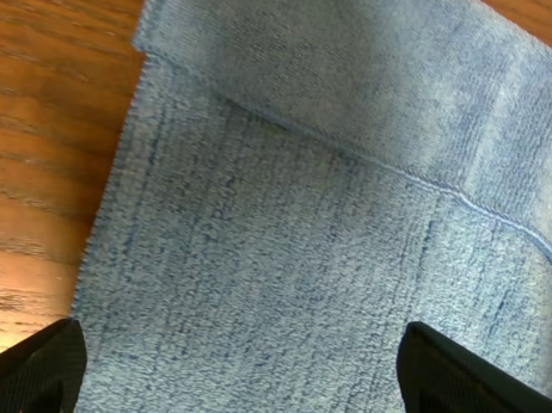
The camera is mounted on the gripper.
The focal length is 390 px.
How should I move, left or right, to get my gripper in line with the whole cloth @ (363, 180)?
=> right
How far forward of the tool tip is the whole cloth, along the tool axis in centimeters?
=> 7.9 cm
